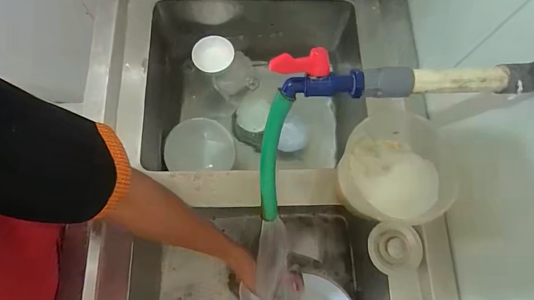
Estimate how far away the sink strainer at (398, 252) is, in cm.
49.8
